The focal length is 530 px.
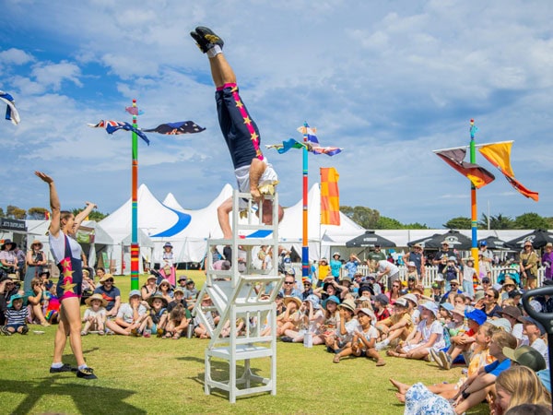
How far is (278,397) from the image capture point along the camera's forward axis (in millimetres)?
5633

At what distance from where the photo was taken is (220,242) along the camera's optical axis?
5.72 meters

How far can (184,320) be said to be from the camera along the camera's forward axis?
10.2 meters

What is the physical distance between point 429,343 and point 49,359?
5459 mm

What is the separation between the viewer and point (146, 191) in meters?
34.5

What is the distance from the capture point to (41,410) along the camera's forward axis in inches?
191

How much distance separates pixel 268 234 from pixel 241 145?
59.8 feet

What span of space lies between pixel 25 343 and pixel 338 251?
76.4ft

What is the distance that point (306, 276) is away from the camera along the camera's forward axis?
15.1 m

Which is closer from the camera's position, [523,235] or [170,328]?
[170,328]

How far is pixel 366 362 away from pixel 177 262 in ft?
76.8

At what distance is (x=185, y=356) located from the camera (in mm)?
8047

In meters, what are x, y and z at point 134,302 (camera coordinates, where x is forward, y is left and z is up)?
(10.80, 2.89, -1.92)

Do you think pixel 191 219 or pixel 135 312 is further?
pixel 191 219

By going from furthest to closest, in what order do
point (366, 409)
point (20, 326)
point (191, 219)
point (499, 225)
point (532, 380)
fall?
1. point (499, 225)
2. point (191, 219)
3. point (20, 326)
4. point (366, 409)
5. point (532, 380)

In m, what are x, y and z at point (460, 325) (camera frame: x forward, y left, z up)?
(8.15, -2.82, -1.80)

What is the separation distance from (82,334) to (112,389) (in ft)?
16.0

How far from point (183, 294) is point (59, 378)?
5065 millimetres

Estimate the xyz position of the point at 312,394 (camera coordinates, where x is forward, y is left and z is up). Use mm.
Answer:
(5727, -392, -2010)

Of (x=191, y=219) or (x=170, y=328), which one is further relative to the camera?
(x=191, y=219)

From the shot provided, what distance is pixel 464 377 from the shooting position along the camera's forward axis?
552cm

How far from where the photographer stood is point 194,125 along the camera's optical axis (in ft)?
35.2

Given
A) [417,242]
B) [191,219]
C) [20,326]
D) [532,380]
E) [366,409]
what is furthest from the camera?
[191,219]
